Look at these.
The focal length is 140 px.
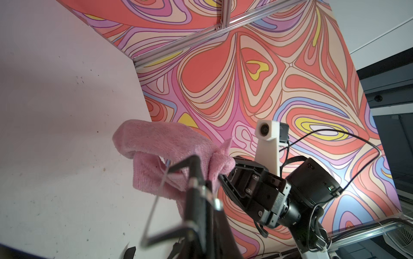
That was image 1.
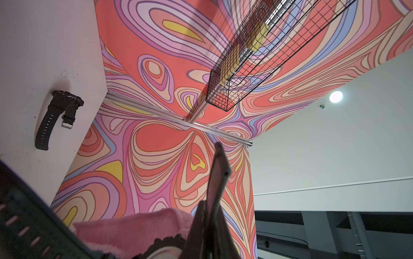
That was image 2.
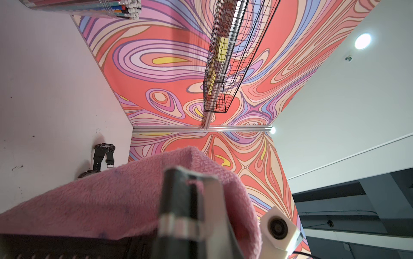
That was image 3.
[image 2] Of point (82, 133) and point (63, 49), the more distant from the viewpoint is point (82, 133).
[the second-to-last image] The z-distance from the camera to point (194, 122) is ninety centimetres.
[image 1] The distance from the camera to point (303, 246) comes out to twenty-seven centimetres.
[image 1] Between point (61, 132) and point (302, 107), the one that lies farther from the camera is point (302, 107).
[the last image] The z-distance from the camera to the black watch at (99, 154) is forty-four centimetres.
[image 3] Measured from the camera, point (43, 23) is thirty centimetres away.
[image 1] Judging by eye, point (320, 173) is twenty-five centimetres from the camera.
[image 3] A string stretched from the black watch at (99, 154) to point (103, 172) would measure forty-two centimetres.
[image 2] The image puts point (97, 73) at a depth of fifty-three centimetres.
